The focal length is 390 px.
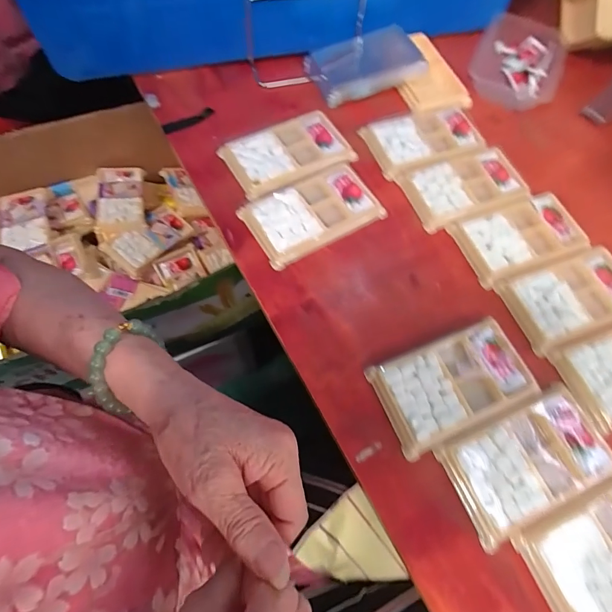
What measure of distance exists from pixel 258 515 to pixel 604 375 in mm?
330

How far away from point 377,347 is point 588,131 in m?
0.424

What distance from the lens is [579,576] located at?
276 mm

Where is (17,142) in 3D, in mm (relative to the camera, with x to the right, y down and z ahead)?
(-447, -254, 614)

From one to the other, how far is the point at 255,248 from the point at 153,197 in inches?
16.93

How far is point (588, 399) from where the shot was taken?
1.087 ft

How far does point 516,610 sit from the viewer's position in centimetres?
27.0

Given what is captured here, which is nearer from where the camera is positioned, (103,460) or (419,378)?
(103,460)

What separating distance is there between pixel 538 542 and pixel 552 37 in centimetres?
65.0

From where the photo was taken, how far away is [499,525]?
0.288m

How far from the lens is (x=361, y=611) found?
0.421 m

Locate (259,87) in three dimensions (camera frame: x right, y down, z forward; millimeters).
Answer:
(-60, -283, 502)

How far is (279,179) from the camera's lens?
41.9 cm

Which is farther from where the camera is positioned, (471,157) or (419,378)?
(471,157)

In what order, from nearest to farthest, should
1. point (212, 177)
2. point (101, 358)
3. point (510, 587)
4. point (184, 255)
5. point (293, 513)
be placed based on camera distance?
point (293, 513)
point (101, 358)
point (510, 587)
point (212, 177)
point (184, 255)

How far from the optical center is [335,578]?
44.3 centimetres

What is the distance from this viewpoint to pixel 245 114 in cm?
48.3

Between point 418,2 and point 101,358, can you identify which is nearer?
point 101,358

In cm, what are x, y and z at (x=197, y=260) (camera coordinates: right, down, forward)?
(-18.6, -7.9, 67.1)

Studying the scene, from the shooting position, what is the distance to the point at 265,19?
48.0 cm

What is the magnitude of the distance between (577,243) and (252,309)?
473mm

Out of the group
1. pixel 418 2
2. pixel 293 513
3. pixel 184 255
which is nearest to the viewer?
pixel 293 513

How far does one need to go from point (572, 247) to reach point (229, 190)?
0.374 m
